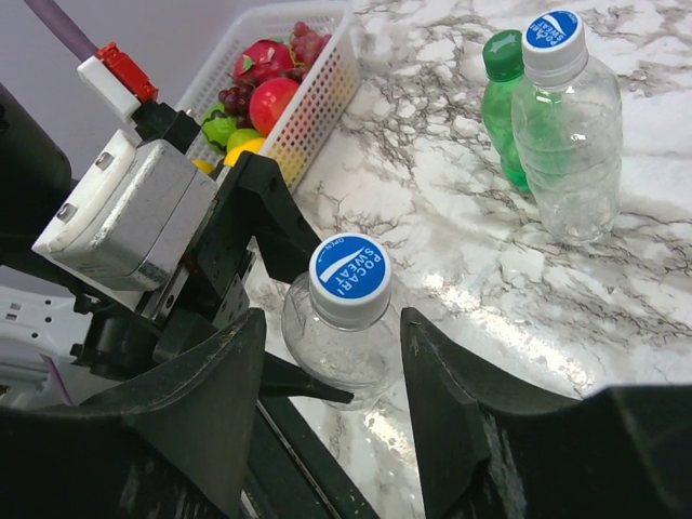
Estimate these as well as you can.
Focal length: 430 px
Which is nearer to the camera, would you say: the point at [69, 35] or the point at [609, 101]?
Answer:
the point at [69, 35]
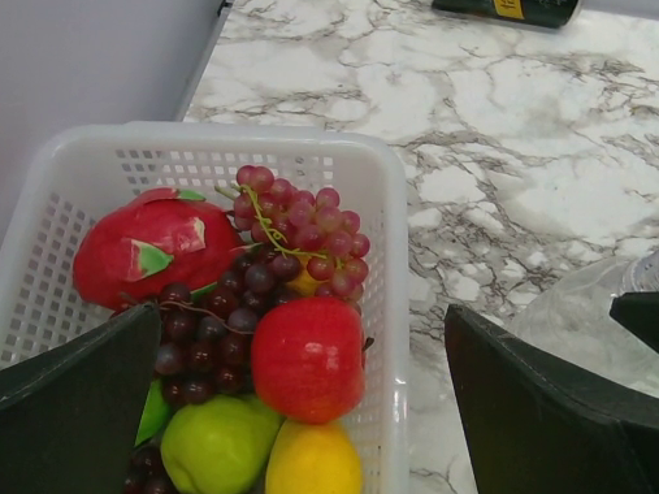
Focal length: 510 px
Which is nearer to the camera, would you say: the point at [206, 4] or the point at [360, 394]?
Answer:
the point at [360, 394]
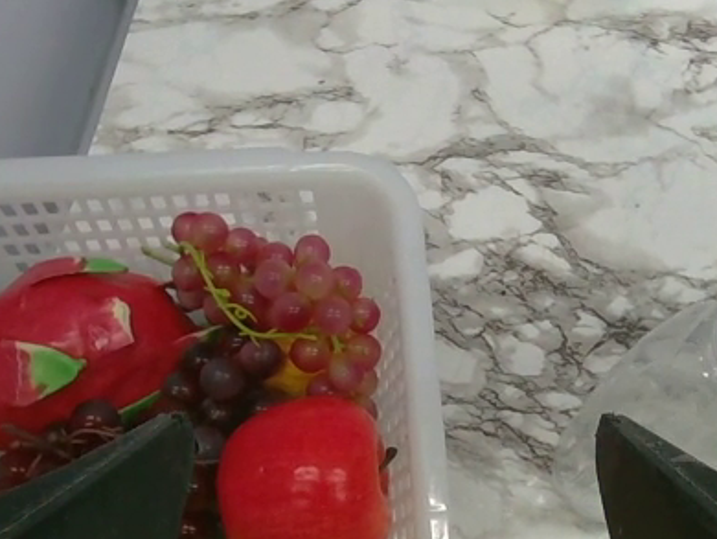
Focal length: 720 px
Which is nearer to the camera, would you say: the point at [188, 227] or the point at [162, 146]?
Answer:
the point at [188, 227]
